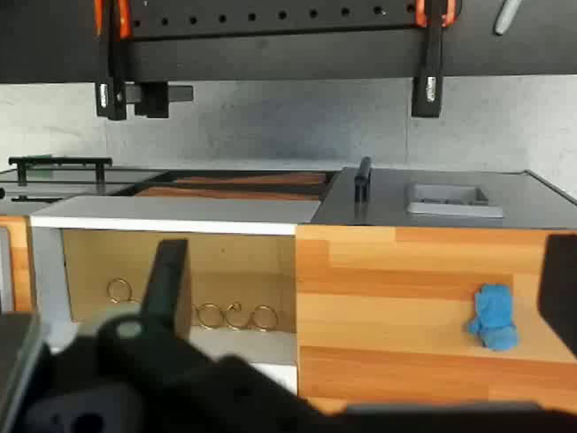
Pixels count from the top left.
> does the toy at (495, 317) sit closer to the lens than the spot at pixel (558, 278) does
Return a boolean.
false
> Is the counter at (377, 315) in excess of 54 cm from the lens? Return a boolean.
true
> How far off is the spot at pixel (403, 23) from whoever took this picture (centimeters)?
approx. 66.7 cm
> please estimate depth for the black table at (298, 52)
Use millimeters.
approx. 702 mm
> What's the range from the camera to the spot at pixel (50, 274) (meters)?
approx. 0.845 m
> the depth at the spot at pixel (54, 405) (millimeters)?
approx. 108 mm
